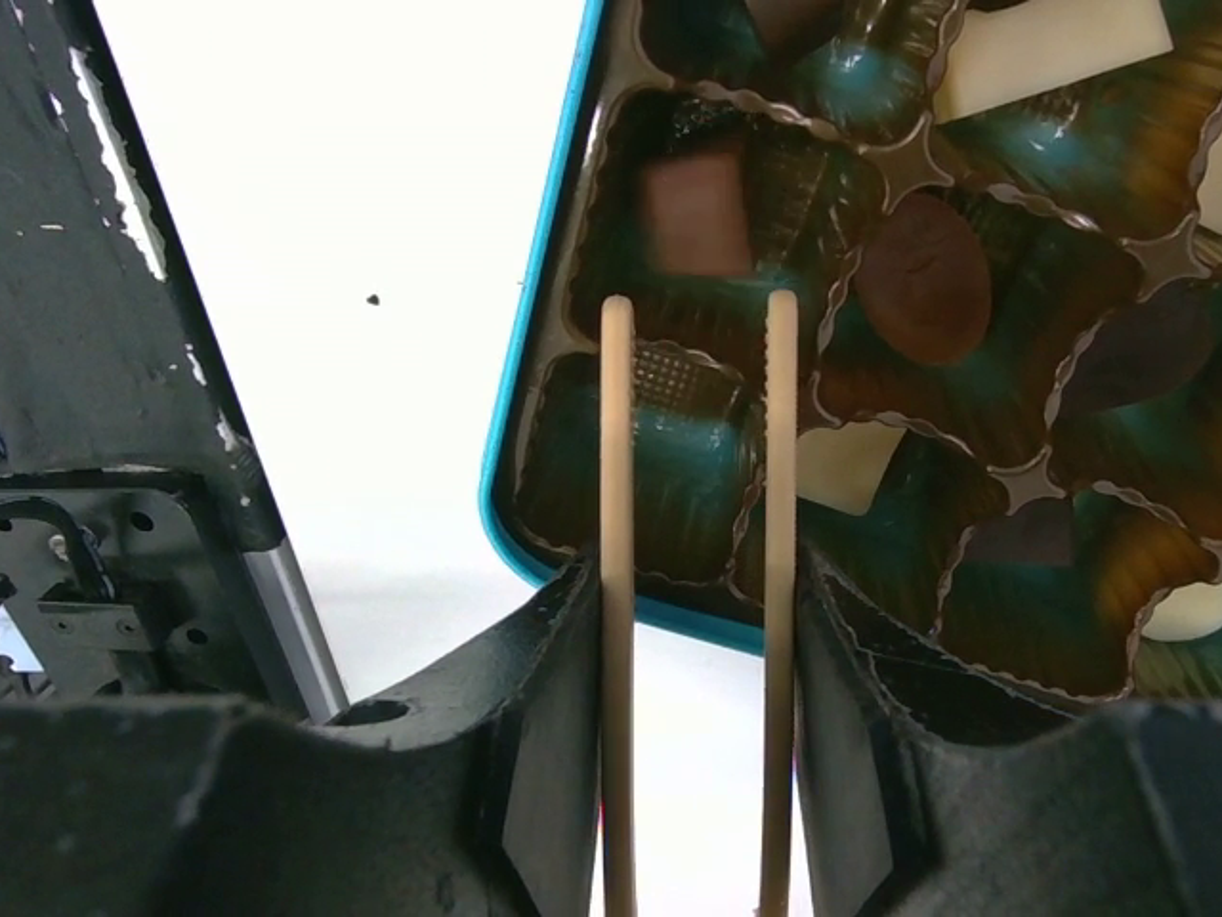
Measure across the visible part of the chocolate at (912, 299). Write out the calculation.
Physical span ≈ 2.3 cm
Opposite edges: (878, 334), (977, 236)
Span in the image = √((977 - 878)² + (334 - 236)²) = 139 px
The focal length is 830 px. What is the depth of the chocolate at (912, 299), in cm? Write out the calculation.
Depth = focal length · physical span / span in the image = 830 · 2.3 / 139 = 13.7 cm
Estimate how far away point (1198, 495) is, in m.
0.15
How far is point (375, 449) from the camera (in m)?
0.21
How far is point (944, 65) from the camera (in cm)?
13.0
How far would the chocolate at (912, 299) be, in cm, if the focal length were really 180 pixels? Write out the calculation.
Depth = focal length · physical span / span in the image = 180 · 2.3 / 139 = 3.0 cm
